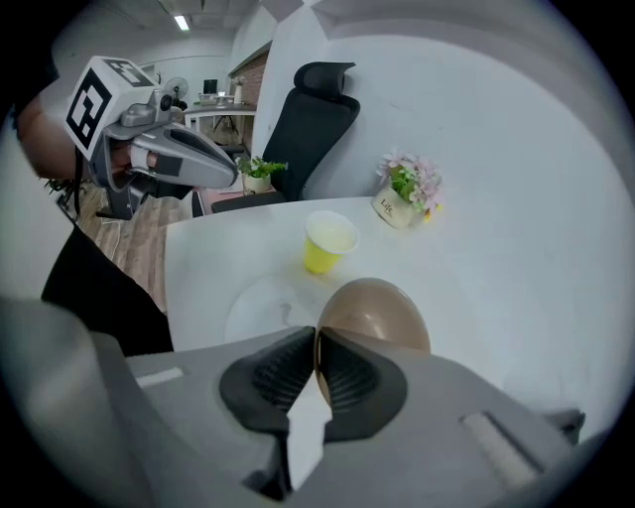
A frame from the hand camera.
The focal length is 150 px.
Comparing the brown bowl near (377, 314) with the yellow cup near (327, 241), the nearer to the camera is the brown bowl.
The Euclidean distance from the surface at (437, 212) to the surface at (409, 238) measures 11.8 centimetres.
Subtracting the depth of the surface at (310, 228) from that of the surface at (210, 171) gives -7.1 centimetres.
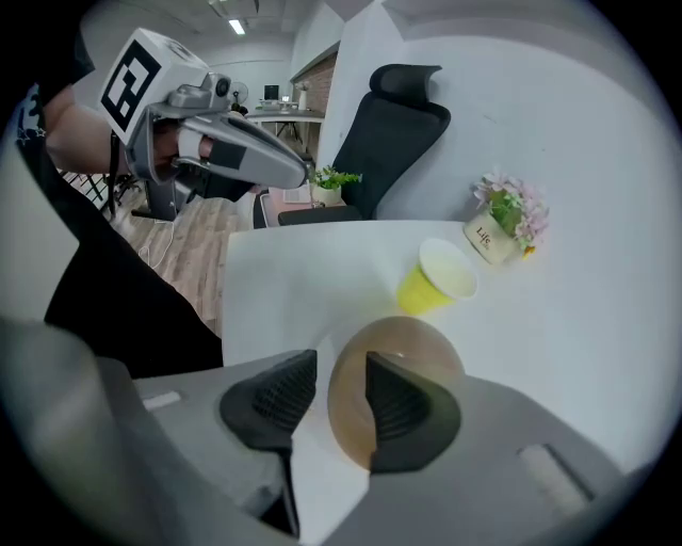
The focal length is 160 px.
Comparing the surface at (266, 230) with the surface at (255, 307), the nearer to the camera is the surface at (255, 307).
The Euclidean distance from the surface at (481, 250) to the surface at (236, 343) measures 46.8 centimetres.
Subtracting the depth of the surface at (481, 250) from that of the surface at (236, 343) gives -17.0 centimetres.
